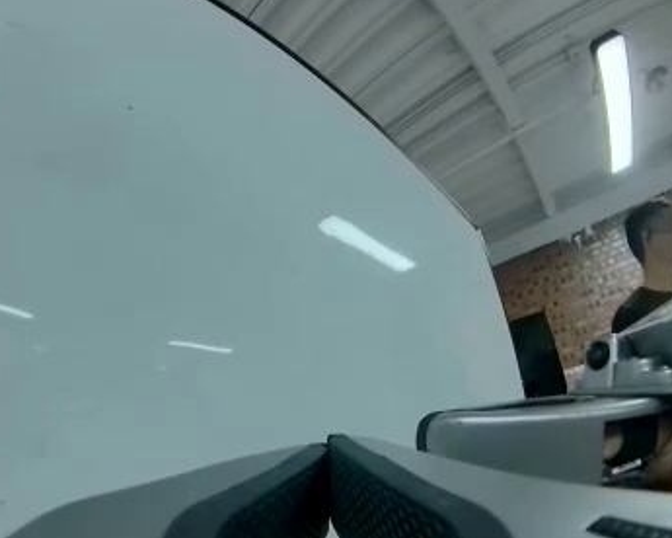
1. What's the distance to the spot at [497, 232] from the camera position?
Estimated at 2690 mm.
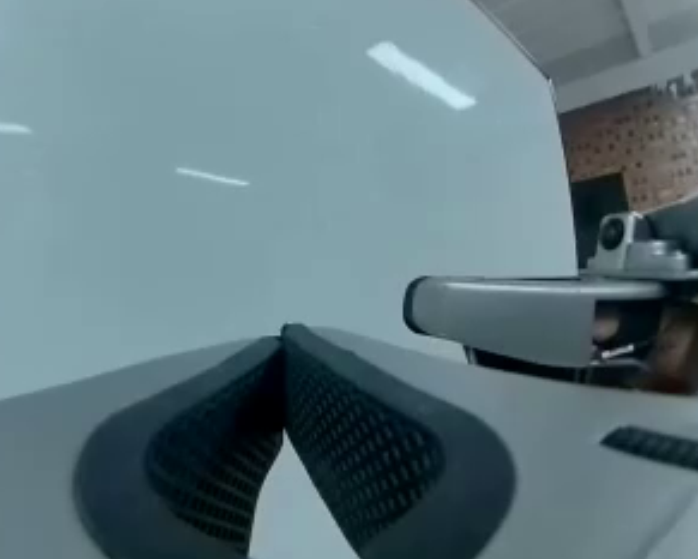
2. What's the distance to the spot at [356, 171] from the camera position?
Estimated at 342 mm.
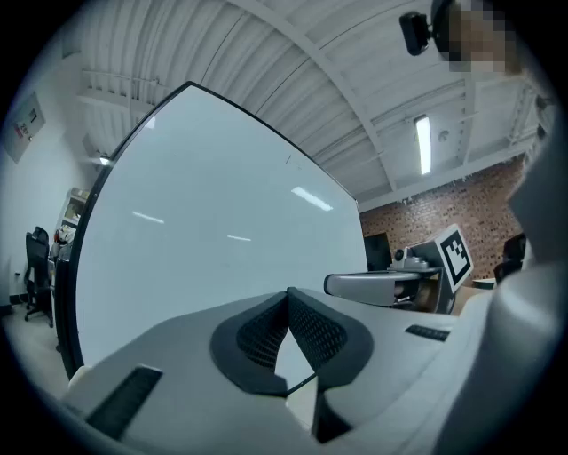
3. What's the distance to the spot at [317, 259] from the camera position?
Estimated at 432 mm.
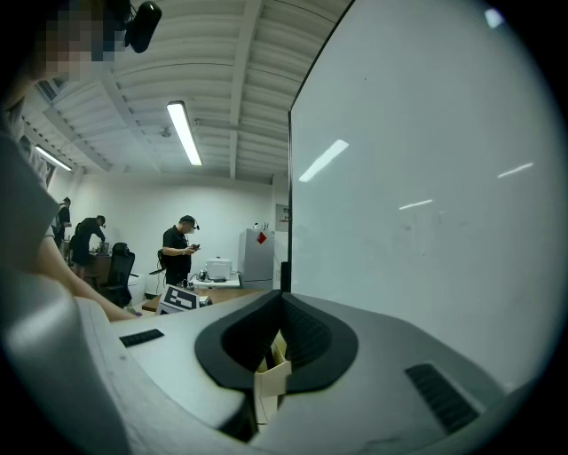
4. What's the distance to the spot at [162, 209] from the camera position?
Estimated at 2064 mm.
